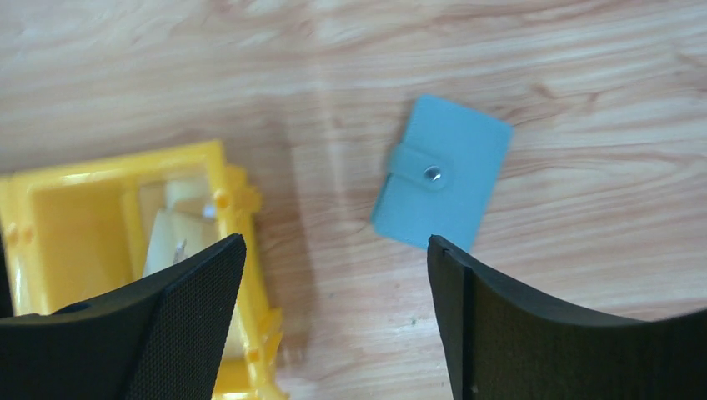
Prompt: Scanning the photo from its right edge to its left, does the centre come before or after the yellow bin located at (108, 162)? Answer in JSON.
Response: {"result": "before"}

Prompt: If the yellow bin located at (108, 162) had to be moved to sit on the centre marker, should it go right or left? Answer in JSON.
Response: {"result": "right"}

